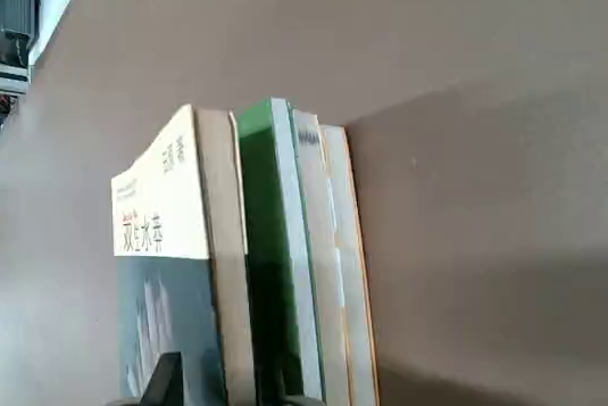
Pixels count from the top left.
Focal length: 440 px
> The book near (180, 249) sits on which side of the fingers, left or right?
left
> How far away from the viewer does the book near (180, 249) sit, in inches? No need to be exact.
6
